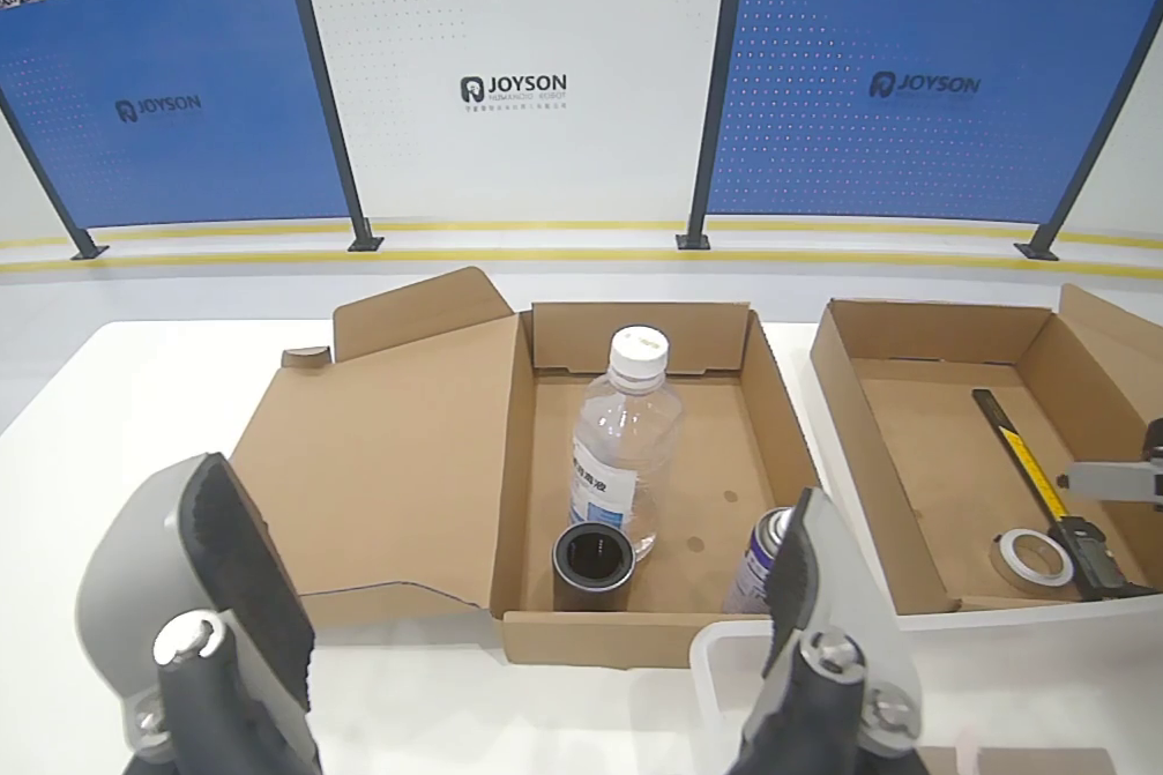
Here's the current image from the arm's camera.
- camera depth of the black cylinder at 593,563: 351 mm
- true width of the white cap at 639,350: 29 mm
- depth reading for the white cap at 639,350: 287 mm
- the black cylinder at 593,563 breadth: 48 mm
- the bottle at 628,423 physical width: 58 mm
